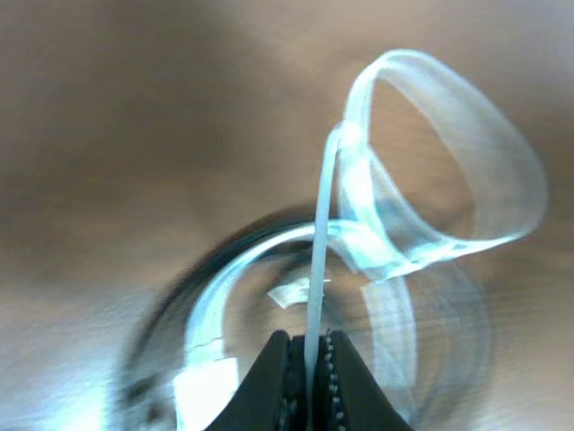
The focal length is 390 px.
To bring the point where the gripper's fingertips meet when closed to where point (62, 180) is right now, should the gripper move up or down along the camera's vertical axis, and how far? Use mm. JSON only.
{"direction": "up", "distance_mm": 48}

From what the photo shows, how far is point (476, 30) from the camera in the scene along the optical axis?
280 mm

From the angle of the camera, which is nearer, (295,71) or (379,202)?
(295,71)

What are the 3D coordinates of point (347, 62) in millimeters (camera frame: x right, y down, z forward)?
(35, -88, 223)

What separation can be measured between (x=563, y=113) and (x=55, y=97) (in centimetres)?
38.5

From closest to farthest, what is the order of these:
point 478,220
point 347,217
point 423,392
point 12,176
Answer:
point 12,176
point 347,217
point 423,392
point 478,220

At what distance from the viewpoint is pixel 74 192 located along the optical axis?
0.157 meters

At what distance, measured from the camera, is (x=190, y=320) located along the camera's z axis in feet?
0.571

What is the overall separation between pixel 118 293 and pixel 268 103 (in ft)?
0.369

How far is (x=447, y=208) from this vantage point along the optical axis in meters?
0.252

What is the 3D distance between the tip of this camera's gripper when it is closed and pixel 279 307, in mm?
100

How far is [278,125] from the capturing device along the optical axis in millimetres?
200

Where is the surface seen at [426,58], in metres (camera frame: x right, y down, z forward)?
(0.093, -0.105, 0.253)

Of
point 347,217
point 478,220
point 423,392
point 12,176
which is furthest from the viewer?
point 478,220

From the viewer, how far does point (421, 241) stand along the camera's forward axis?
24.2 cm

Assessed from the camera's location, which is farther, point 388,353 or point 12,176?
point 388,353

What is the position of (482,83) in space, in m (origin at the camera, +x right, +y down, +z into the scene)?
(0.146, -0.099, 0.280)

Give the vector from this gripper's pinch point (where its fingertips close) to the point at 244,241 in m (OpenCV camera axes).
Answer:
(-0.025, -0.022, 0.093)

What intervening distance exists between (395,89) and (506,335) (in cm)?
18.8

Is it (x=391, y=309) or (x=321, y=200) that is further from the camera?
(x=391, y=309)

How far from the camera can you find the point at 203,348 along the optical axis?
17.6 cm

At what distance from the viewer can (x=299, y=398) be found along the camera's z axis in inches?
3.02

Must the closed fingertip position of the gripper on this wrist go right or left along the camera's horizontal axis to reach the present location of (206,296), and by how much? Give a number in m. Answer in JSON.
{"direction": "left", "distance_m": 0.041}

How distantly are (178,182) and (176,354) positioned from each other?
0.075 metres

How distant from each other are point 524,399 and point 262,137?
0.255 metres

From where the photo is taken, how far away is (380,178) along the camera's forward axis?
0.229 metres
